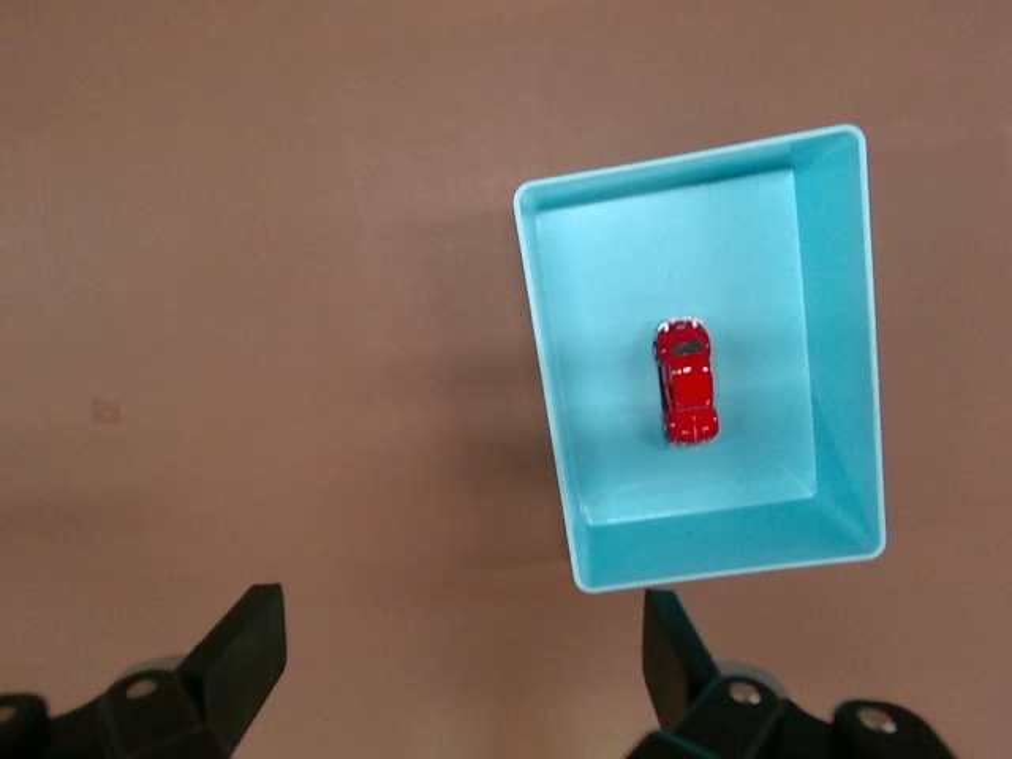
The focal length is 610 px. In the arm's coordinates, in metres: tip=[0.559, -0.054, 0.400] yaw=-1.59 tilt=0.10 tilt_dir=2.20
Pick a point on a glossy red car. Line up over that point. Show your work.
Glossy red car: at (680, 343)
Where the gripper would land: (528, 369)
Gap right in the picture ~ 0.128 m
Gap up in the picture ~ 0.027 m
Picture right, in the arm's axes = (cos(yaw), sin(yaw)) = (cos(-1.59), sin(-1.59)) = (-0.019, -1.000)
Picture up, in the arm's axes = (-sin(yaw), cos(yaw)) = (1.000, -0.019)
Move = gap right * picture right + gap up * picture up = 0.128 * (-0.019, -1.000) + 0.027 * (1.000, -0.019) = (0.025, -0.129) m
Goal = tip + move = (0.559, -0.054) + (0.025, -0.129) = (0.584, -0.183) m
Length of the move = sqrt(0.025**2 + (-0.129)**2) = 0.131 m
Lined up before moving (within 0.02 m)? 0.131 >= 0.02, so no
